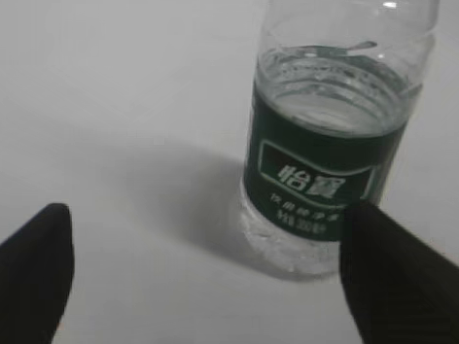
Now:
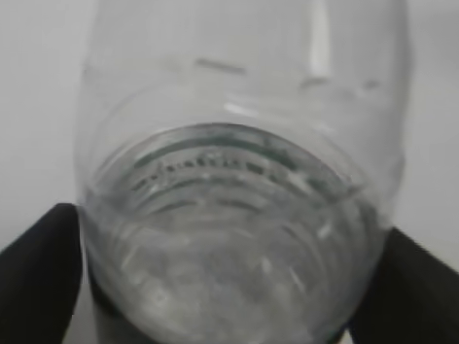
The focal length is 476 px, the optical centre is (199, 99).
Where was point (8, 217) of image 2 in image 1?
[139, 126]
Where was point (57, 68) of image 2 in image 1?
[153, 35]
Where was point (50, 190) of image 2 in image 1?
[163, 112]
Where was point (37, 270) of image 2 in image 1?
on the gripper
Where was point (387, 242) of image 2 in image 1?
on the gripper
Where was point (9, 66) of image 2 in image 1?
[118, 33]
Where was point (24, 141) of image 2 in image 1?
[140, 82]
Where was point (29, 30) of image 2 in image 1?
[128, 8]
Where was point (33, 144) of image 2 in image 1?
[146, 84]
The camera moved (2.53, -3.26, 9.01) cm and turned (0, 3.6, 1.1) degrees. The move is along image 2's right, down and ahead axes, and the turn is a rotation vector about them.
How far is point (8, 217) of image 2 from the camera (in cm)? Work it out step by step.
In image 1: (139, 126)
Lens distortion: small
Corrected for the turn = (139, 126) rotated by (0, -3.6, -1.1) degrees = (109, 128)
Parallax in x = 109 − 8 = 101 px
Pixels from centre = 109 − 199 = -90 px
Depth = (focal length × move right − pixels from centre × move ahead) ÷ parallax = (476 × 2.53 − (-90) × 9.01) ÷ 101 = (1204.28 − (-810.9)) ÷ 101 = 2015.18 ÷ 101 = 20.0 cm
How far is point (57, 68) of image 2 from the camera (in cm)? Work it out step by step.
In image 1: (153, 35)
Lens distortion: small
Corrected for the turn = (153, 35) rotated by (0, -3.6, -1.1) degrees = (121, 36)
Parallax in x = 121 − 57 = 64 px
Pixels from centre = 121 − 199 = -78 px
Depth = (focal length × move right − pixels from centre × move ahead) ÷ parallax = (476 × 2.53 − (-78) × 9.01) ÷ 64 = (1204.28 − (-702.78)) ÷ 64 = 1907.06 ÷ 64 = 29.8 cm
